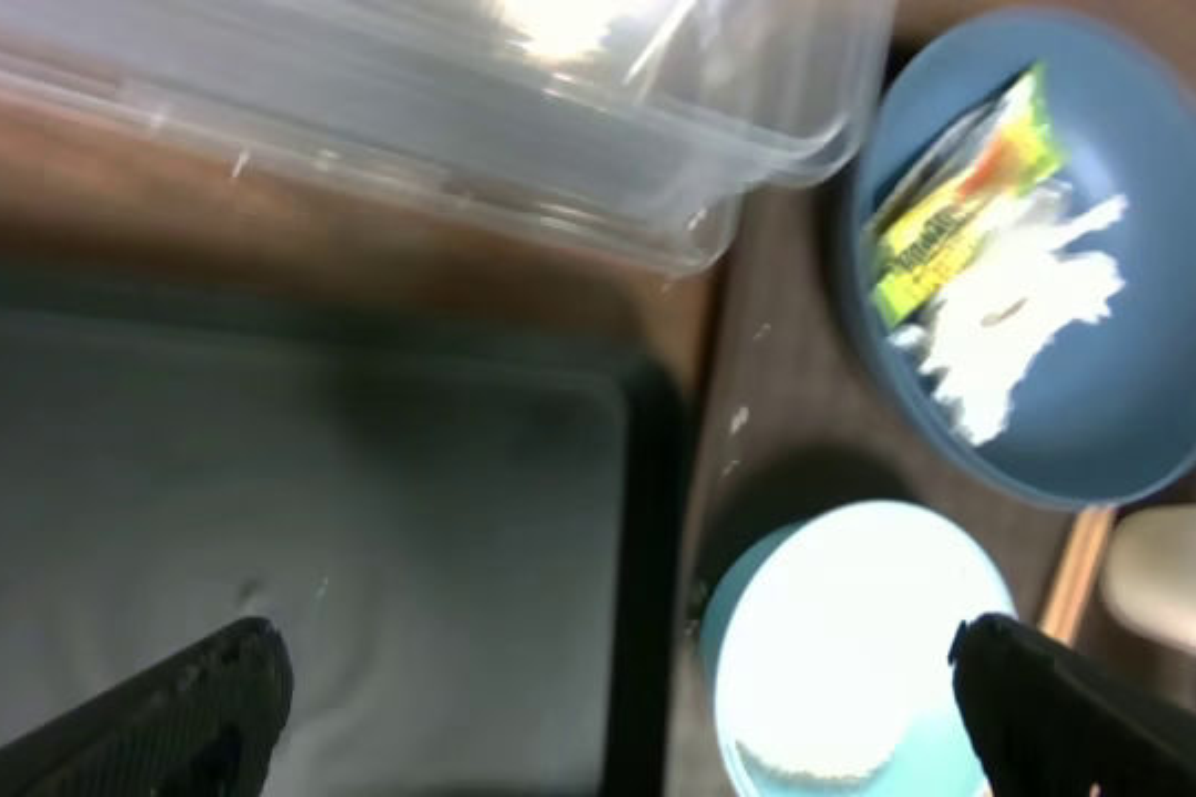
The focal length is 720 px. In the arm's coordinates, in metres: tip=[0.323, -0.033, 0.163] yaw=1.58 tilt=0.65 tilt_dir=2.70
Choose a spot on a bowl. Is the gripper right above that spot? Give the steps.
Bowl: pixel (1130, 390)
Where the gripper would land: (464, 546)
Gap right in the picture ≈ 0.295 m
Gap up in the picture ≈ 0.067 m
Picture right, in the arm's axes = (cos(yaw), sin(yaw)) = (cos(1.58), sin(1.58)) = (-0.009, 1.000)
Picture up, in the arm's axes = (-sin(yaw), cos(yaw)) = (-1.000, -0.009)
Move = gap right × picture right + gap up × picture up = 0.295 × (-0.009, 1.000) + 0.067 × (-1.000, -0.009) = (-0.070, 0.294) m
Goal = tip + move = (0.323, -0.033) + (-0.070, 0.294) = (0.253, 0.261) m
Length of the move = √((-0.070)² + 0.294²) = 0.302 m
Lined up (within 0.02 m)? 0.302 ≥ 0.02, so no
